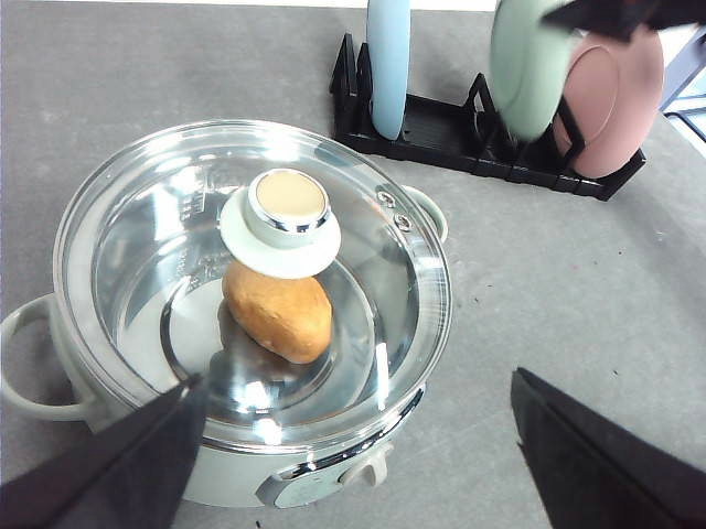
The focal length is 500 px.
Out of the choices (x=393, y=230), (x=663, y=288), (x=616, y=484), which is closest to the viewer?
(x=616, y=484)

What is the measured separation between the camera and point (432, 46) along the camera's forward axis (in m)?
0.843

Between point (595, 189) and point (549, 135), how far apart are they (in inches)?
3.89

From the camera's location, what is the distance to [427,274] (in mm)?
362

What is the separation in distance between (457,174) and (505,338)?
0.240 m

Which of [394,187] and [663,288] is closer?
[394,187]

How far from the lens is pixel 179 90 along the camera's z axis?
1.936 feet

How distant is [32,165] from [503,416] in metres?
0.498

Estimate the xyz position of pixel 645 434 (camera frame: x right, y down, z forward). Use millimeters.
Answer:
(280, 173, 507)

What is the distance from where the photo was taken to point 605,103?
2.007 feet

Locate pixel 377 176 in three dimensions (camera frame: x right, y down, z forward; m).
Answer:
(0.008, -0.069, 0.395)

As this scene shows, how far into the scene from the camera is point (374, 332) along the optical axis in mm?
423

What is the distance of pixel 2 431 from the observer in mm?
342

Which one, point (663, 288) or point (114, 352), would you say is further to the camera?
point (663, 288)

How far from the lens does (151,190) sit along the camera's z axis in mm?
347

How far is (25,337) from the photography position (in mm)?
382

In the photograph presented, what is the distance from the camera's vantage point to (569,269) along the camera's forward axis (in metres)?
0.617

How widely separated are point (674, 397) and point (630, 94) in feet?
1.125

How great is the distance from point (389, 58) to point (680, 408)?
477 mm

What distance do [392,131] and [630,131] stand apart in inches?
11.16

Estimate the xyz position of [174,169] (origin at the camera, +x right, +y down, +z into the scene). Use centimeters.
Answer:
(-13.7, -6.7, 35.7)

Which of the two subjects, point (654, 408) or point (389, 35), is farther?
point (654, 408)

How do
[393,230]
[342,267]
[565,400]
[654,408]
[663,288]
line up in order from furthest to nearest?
[663,288], [654,408], [342,267], [393,230], [565,400]
